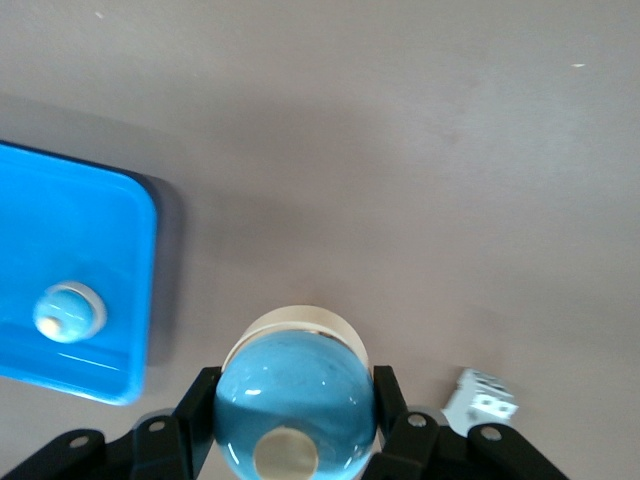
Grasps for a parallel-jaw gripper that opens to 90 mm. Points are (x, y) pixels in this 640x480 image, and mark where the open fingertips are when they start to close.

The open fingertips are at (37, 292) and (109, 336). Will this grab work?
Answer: Yes

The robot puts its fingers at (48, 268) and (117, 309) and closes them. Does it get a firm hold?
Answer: No

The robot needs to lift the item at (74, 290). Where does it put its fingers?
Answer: [[50, 278], [101, 341]]

